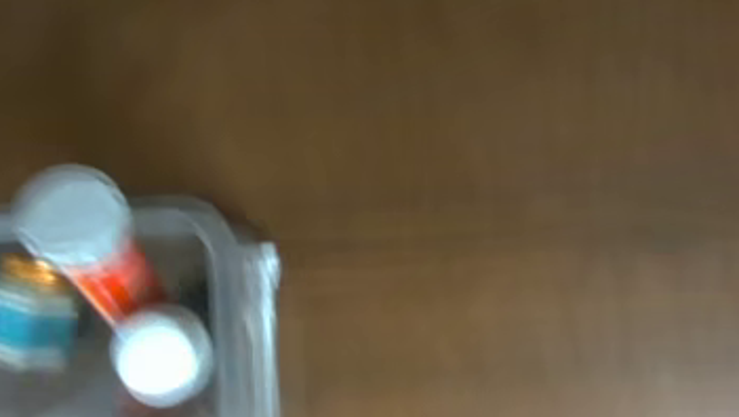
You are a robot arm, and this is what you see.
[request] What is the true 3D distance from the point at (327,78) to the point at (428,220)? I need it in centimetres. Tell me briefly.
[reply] The Euclidean distance from the point at (327,78) to the point at (428,220) measures 8.9 cm.
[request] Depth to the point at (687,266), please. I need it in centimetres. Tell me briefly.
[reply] The camera sees the point at (687,266) at a depth of 32.9 cm.
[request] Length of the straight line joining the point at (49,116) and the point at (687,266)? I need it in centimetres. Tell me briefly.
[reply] The point at (687,266) lies at a distance from the point at (49,116) of about 34.0 cm.
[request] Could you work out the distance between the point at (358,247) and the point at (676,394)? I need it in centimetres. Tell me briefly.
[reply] From the point at (358,247) to the point at (676,394) it is 17.1 cm.
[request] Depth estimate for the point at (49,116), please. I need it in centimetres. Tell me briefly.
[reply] The depth of the point at (49,116) is 37.2 cm.
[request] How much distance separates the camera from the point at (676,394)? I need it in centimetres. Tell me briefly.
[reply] The point at (676,394) appears at a camera distance of 32.7 cm.
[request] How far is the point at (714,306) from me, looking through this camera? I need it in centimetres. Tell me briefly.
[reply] In camera coordinates, the point at (714,306) has a depth of 32.7 cm.
